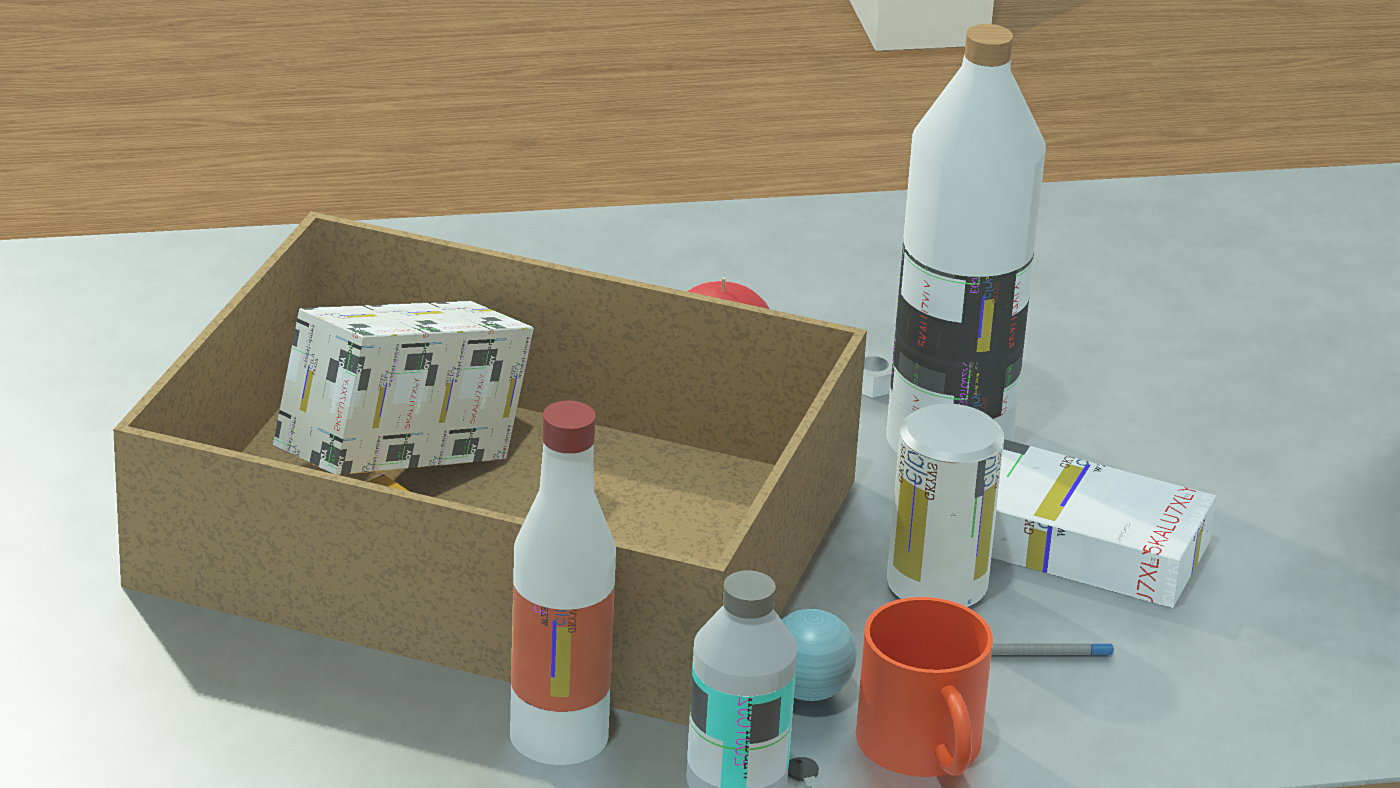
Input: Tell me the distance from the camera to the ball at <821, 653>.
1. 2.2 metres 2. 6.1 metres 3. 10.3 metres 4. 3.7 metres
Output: 1
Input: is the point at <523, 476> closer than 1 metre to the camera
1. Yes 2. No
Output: 2
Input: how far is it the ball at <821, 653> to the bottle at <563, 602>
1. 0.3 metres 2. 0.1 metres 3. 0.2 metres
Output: 3
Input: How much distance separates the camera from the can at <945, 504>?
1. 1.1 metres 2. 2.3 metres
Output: 2
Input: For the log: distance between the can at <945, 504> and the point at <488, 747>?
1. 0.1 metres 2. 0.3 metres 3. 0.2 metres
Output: 2
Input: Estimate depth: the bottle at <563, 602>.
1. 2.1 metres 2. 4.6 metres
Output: 1
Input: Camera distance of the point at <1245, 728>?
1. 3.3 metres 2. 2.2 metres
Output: 2
